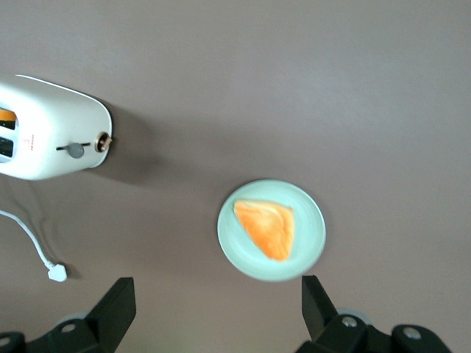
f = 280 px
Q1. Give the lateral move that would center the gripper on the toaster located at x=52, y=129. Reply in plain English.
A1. Probably 0.256 m to the left.

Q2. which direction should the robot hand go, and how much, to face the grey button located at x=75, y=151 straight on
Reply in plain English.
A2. 0.240 m to the left and 0.056 m up in the end effector's frame.

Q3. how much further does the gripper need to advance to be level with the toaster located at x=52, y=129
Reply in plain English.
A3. Close to 0.256 m.

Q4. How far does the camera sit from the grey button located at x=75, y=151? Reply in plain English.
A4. Maybe 0.428 m.

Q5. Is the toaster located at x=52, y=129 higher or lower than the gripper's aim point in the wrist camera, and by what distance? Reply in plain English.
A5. 0.088 m up relative to the gripper axis.

